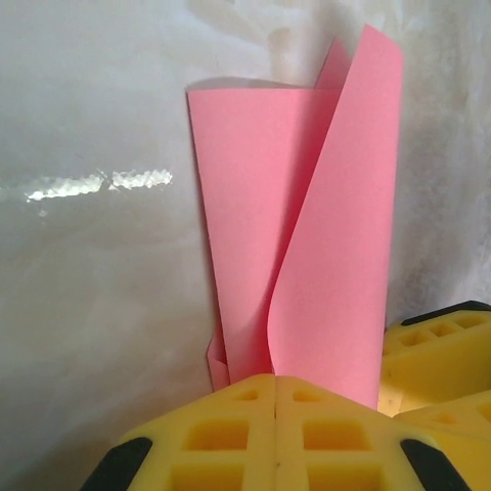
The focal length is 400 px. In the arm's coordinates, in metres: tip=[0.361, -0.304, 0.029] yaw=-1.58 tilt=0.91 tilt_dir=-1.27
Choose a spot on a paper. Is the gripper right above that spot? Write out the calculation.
Paper: pixel (296, 163)
Spot straight below the gripper: (239, 378)
Gap right in the image ≈ 0.017 m
Gap up in the image ≈ 0.052 m
Image right, in the arm's axes = (cos(yaw), sin(yaw)) = (cos(-1.58), sin(-1.58)) = (-0.009, -1.000)
Image up, in the arm's axes = (-sin(yaw), cos(yaw)) = (1.000, -0.009)
Move = gap right × image right + gap up × image up = 0.017 × (-0.009, -1.000) + 0.052 × (1.000, -0.009) = (0.052, -0.017) m
Goal = tip + move = (0.361, -0.304) + (0.052, -0.017) = (0.413, -0.321) m
Length of the move = √(0.052² + (-0.017)²) = 0.055 m
Lined up (within 0.02 m)? 0.055 ≥ 0.02, so no
